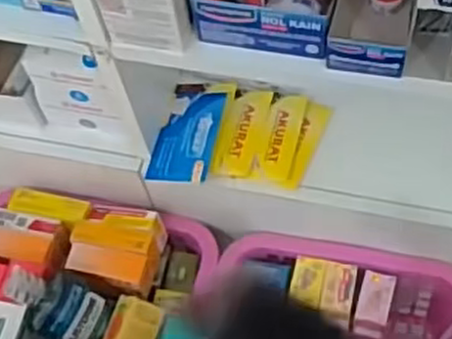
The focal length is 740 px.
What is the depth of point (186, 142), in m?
0.85
